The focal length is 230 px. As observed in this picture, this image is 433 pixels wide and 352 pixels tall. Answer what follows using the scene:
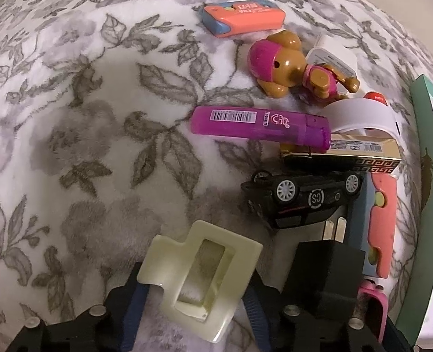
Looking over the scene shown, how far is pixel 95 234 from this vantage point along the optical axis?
0.377ft

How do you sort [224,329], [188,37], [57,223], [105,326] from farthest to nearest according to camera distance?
[188,37] → [57,223] → [224,329] → [105,326]

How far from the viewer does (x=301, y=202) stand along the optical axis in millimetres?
103

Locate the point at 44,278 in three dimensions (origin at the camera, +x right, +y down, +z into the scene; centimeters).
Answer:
(-11.0, 6.3, 10.2)

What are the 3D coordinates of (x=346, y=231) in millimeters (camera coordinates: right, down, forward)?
(83, 31, 122)

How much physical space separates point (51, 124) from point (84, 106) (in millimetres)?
30

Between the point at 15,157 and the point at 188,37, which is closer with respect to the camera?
the point at 15,157

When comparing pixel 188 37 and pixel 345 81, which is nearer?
pixel 345 81

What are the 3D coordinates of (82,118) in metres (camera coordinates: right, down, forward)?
(-0.092, -0.044, 0.135)

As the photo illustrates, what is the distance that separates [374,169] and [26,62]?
1.044 feet

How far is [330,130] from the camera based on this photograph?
12.1 cm

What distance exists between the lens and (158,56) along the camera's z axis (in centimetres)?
15.5

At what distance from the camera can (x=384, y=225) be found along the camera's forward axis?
0.114 metres

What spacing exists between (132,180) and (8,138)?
5.08 inches

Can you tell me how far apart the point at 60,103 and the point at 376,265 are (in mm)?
249

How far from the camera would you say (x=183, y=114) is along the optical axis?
0.141 metres

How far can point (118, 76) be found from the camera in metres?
0.147

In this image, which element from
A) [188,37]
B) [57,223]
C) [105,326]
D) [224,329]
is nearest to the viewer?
[105,326]

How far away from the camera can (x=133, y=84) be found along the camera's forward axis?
146 millimetres

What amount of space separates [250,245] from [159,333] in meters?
0.075

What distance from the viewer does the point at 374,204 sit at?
119 mm

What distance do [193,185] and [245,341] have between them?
9.8cm

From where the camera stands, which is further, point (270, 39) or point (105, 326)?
point (270, 39)
